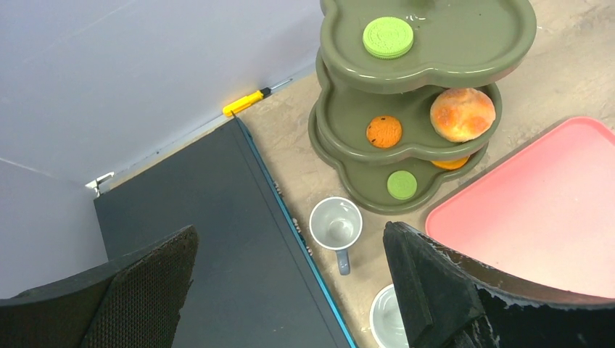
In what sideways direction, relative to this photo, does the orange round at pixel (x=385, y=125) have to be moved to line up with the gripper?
Left
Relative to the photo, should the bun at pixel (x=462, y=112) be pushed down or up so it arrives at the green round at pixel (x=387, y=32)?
Up
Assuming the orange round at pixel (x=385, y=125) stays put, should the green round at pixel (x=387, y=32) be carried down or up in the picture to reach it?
Down
